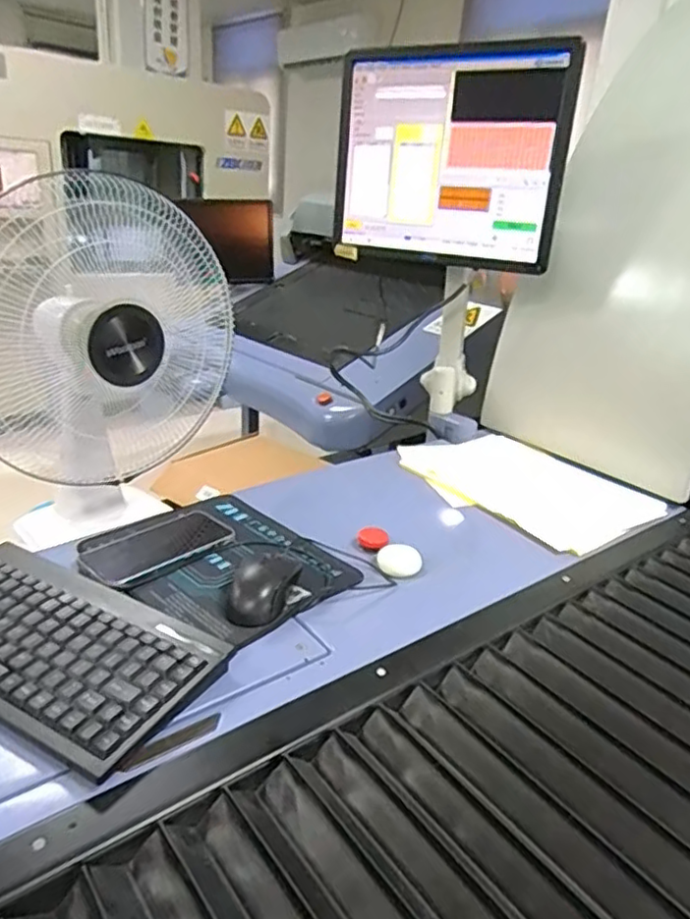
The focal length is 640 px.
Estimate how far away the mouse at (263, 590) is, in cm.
63.8
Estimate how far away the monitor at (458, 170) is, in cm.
99.5
